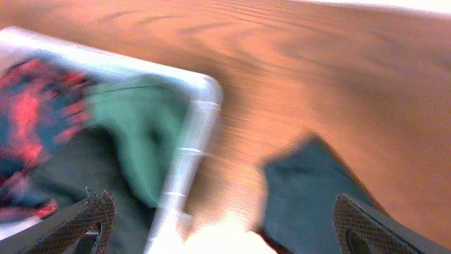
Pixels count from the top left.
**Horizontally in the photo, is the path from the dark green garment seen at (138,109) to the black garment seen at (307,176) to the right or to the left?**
right

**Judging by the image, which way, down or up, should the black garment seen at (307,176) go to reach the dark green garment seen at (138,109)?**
up

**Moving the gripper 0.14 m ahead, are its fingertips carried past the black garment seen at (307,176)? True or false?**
false

